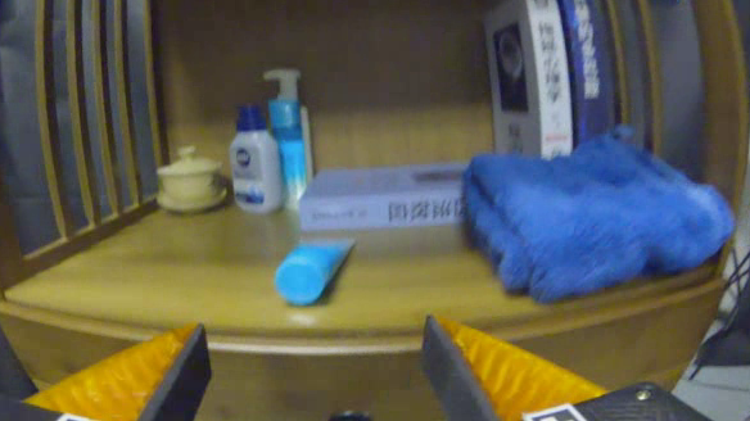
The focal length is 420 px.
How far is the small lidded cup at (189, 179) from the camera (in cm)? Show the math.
Real size ≈ 8.0 cm
Opposite edges: (158, 179), (225, 179)
Size in the image = 225 - 158 = 67 px
Depth = focal length · real size / size in the image = 420 · 8.0 / 67 = 50.1 cm
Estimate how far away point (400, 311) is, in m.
0.222
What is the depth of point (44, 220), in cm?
58.0
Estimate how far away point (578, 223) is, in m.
0.196
